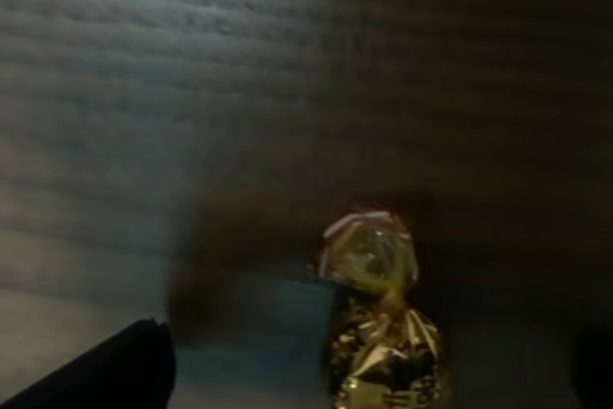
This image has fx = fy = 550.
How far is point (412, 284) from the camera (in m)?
0.091
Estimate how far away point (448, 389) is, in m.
0.097
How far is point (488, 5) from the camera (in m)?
0.080
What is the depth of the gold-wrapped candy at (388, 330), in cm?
9.6
